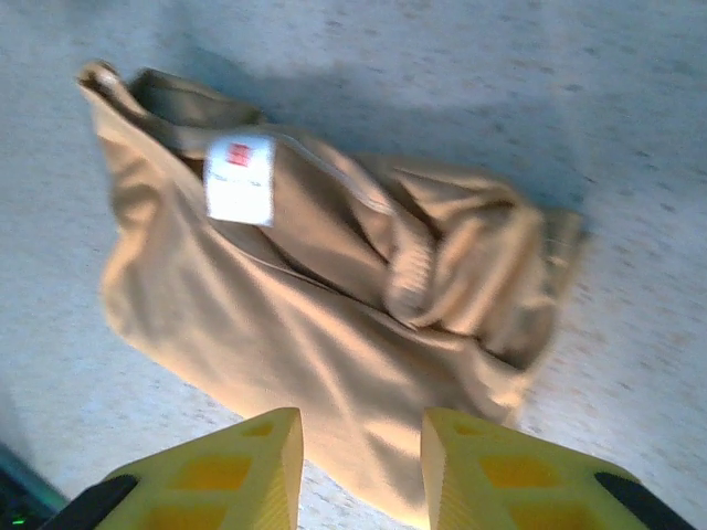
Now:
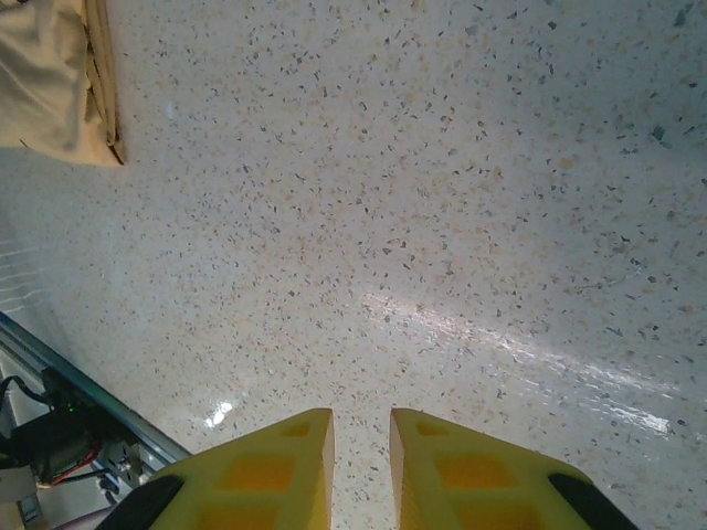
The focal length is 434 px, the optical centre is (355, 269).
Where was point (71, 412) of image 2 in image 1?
[17, 526]
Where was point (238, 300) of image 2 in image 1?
hidden
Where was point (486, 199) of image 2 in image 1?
[585, 361]
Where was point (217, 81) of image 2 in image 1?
hidden
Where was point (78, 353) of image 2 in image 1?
[39, 453]
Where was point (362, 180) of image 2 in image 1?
hidden
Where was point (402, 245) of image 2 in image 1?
hidden
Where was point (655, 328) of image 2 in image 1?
out of view
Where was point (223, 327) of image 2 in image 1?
hidden
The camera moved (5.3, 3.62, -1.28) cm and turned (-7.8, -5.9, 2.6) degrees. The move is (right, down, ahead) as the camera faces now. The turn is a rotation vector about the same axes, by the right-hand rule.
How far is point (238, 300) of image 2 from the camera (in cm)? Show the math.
Match in image 1: hidden, so can't triangulate
Depth ≈ 27.5 cm
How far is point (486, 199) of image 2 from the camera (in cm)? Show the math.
Match in image 1: (585, 361)
Lens distortion: small
Without the rotation = (585, 361) rotated by (7.8, 5.9, -2.6) degrees = (644, 292)
Parallax in x = 644 - 486 = 158 px
Pixels from centre = 644 - 355 = 289 px
Depth = (focal length × move right - pixels from centre × move ahead) / parallax = (434 × 5.3 - 289 × (-1.28)) / 158 = (2300.2 - (-369.92)) / 158 = 2670.12 / 158 = 16.9 cm
